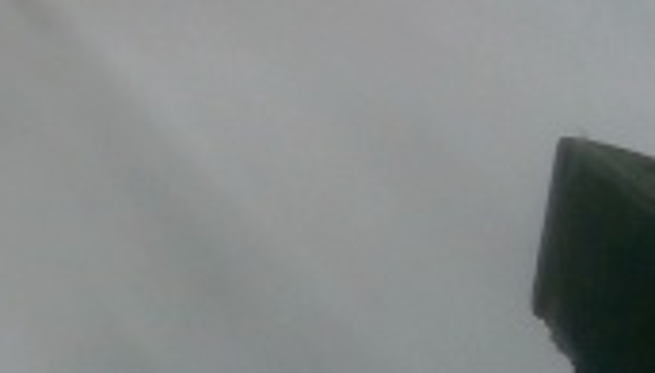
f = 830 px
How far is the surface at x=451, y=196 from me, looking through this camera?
about 0.216 m

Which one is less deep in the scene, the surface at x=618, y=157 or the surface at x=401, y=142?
the surface at x=618, y=157

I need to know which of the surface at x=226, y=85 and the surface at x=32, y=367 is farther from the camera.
the surface at x=226, y=85

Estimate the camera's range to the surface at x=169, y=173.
about 0.203 m

